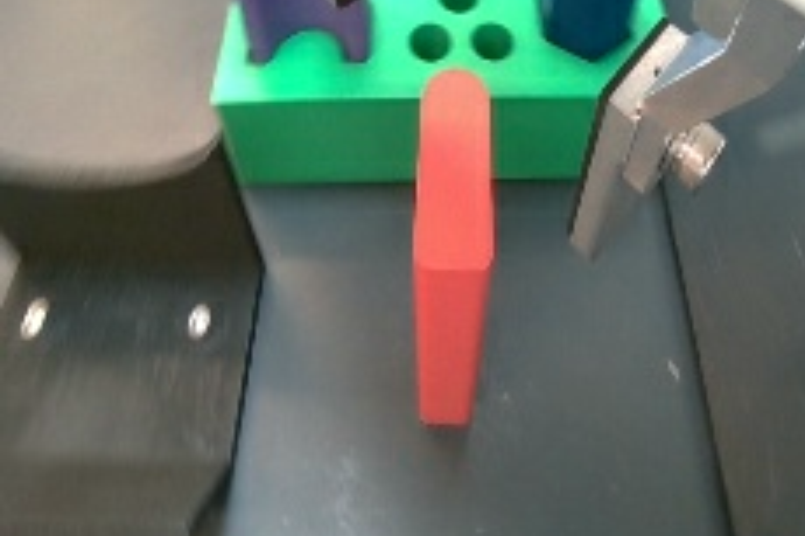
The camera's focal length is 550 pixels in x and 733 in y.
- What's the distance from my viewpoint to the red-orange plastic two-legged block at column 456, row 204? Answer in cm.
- ~17.0 cm
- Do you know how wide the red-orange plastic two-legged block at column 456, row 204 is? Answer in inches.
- ~0.9 in
